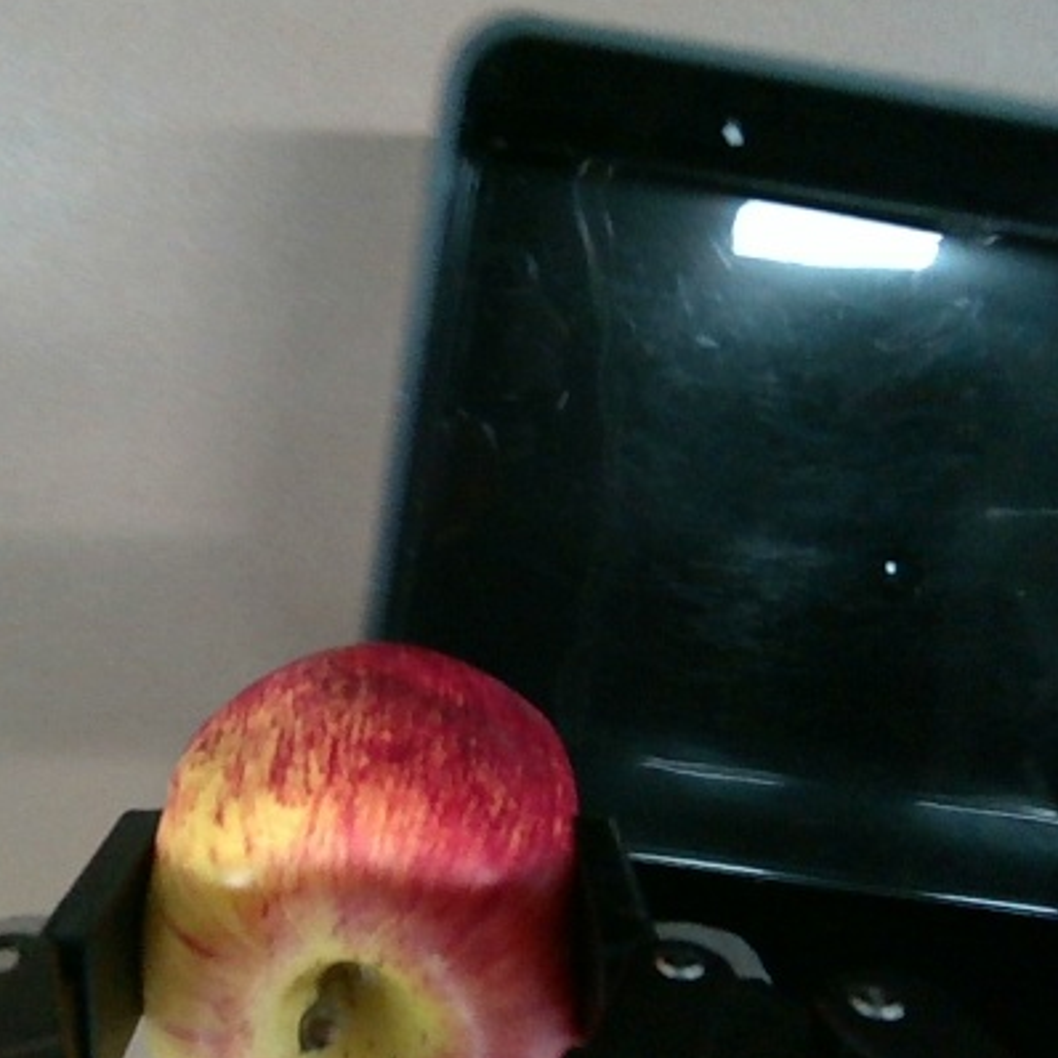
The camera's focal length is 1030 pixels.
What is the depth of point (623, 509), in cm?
31.7
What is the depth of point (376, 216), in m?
0.301
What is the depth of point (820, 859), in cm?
34.3
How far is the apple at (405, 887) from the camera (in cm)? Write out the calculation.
Physical size ≈ 5.6 cm
Edges: (152, 887), (570, 887)
Apparent size = 570 - 152 = 418 px
Depth = focal length * physical size / apparent size = 1030 * 5.6 / 418 = 13.8 cm
